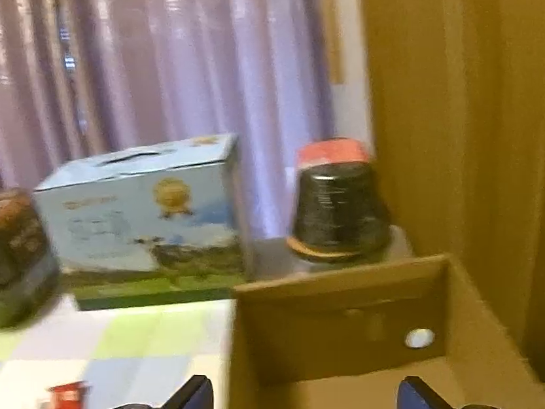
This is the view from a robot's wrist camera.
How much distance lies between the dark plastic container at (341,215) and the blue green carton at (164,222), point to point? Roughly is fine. Approx. 227 mm
